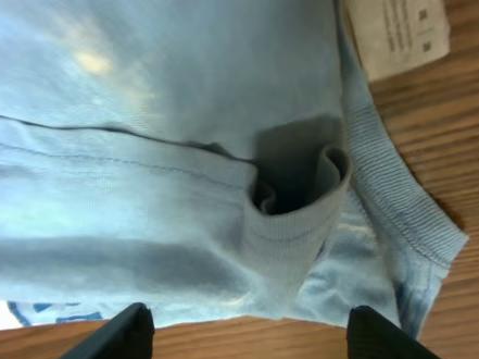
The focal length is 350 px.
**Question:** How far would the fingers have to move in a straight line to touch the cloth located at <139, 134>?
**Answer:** 6 centimeters

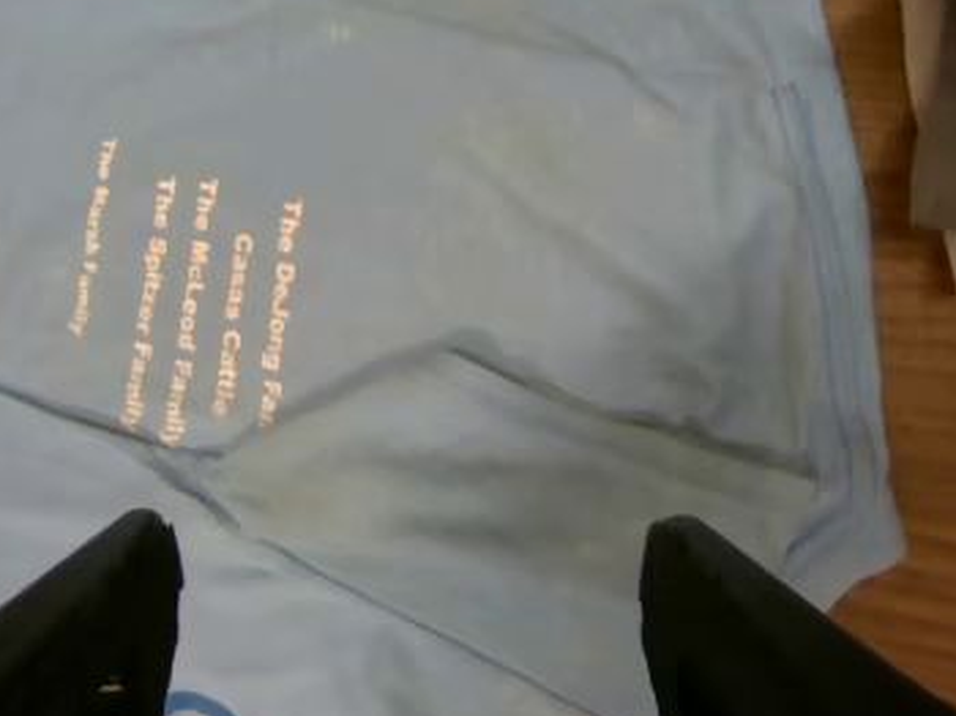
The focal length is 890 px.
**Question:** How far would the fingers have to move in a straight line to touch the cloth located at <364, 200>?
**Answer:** 27 centimeters

